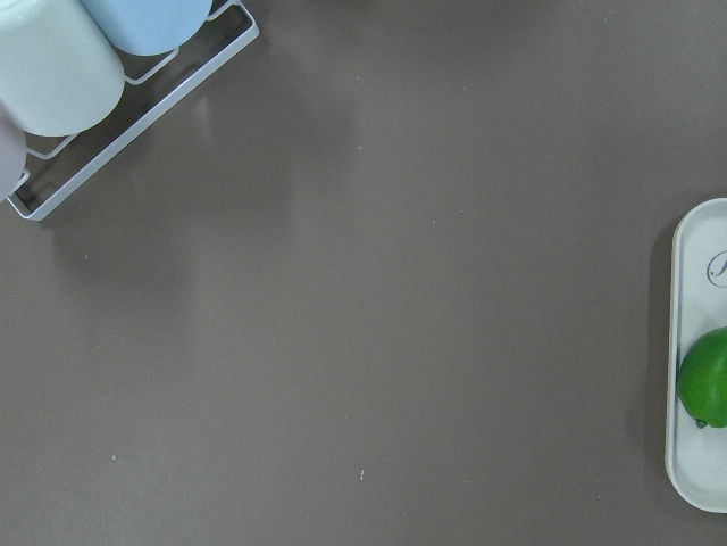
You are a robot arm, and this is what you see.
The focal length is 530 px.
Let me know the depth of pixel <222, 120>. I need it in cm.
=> 40.1
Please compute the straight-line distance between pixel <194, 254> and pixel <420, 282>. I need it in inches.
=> 6.8
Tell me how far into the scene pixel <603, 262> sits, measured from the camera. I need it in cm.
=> 38.7
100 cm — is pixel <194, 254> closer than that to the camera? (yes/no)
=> Yes.
